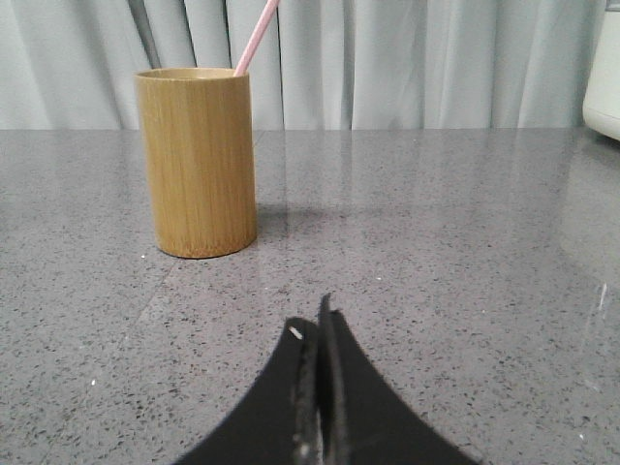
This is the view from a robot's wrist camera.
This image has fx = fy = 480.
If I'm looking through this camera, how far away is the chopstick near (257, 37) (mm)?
Roughly 339 mm.

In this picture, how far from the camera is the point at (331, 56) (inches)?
Depth: 28.7 in.

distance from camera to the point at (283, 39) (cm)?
About 71.1 cm from the camera.

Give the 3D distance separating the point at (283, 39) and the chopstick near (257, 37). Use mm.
It comes to 397 mm.

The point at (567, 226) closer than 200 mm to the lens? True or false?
False

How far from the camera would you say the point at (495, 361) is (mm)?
I'd say 248 mm.

